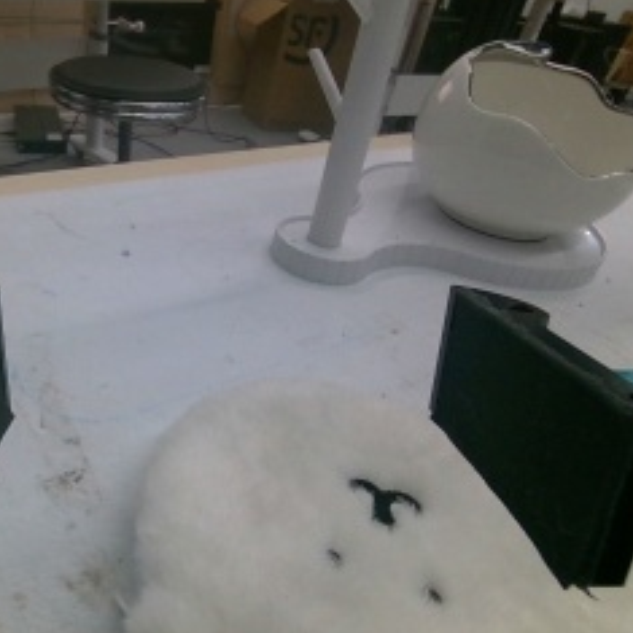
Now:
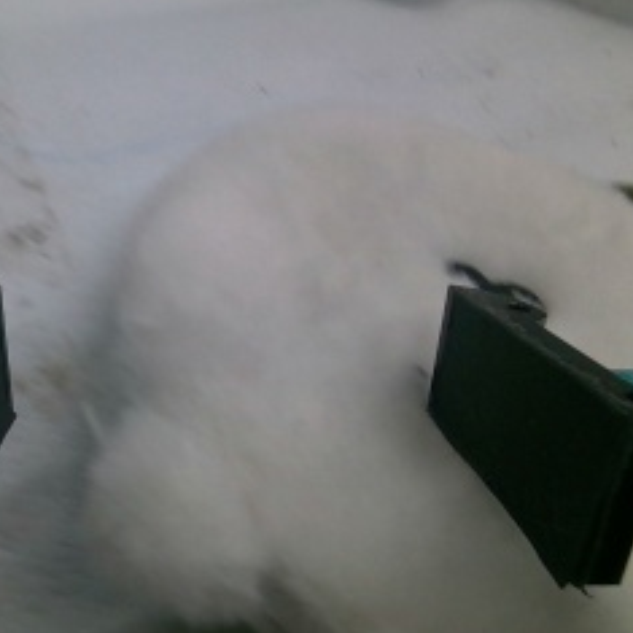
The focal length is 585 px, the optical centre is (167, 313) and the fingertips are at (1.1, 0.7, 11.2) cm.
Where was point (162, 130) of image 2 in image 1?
[161, 395]
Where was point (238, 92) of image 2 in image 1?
[213, 363]
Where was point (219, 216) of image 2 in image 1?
[202, 456]
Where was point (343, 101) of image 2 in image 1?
[288, 362]
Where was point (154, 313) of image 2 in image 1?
[157, 525]
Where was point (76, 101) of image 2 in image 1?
[100, 377]
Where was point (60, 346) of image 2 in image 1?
[96, 555]
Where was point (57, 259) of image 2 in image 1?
[92, 494]
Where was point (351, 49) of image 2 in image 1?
[293, 322]
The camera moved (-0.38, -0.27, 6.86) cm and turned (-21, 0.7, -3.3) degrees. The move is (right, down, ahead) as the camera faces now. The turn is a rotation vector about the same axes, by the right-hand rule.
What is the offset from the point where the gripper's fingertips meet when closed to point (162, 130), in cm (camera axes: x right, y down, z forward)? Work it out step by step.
Match in image 1: (161, 395)
Lens distortion: small
With the camera's turn undone = (161, 395) rotated by (21, -0.7, 3.3) degrees = (155, 177)
Disparity in y = 177 - 130 = 47 px
Pixels from centre = 177 - 313 = -136 px
Depth = (focal length * move down - pixels from centre * move ahead) / disparity = (585 * (-0.27) - (-136) * 6.86) / 47 = (-157.95 - (-932.96)) / 47 = 775.01 / 47 = 16.5 cm
Right of the camera = (x - centre x) * depth / focal length = (162 - 167) * 16.5 / 585 = -0.1 cm
Down from the camera = (y - centre y) * depth / focal length = (130 - 313) * 16.5 / 585 = -5.2 cm
Offset = (right, down, depth) - fingertips = (-0.1, -5.2, 16.5) - (1.1, 0.7, 11.2) = (-1.2, -5.9, 5.3) cm
Between the fingers? no
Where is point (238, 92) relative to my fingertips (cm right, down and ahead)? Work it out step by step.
Match in image 1: (213, 363)
Lens distortion: small
With the camera's turn undone = (213, 363) rotated by (21, -0.7, 3.3) degrees = (211, 147)
Disparity in y = 147 - 92 = 55 px
Pixels from centre = 147 - 313 = -166 px
Depth = (focal length * move down - pixels from centre * move ahead) / disparity = (585 * (-0.27) - (-166) * 6.86) / 55 = (-157.95 - (-1138.76)) / 55 = 980.81 / 55 = 17.8 cm
Right of the camera = (x - centre x) * depth / focal length = (238 - 167) * 17.8 / 585 = 2.2 cm
Down from the camera = (y - centre y) * depth / focal length = (92 - 313) * 17.8 / 585 = -6.7 cm
Offset = (right, down, depth) - fingertips = (2.2, -6.7, 17.8) - (1.1, 0.7, 11.2) = (1.1, -7.4, 6.6) cm
Between the fingers? no
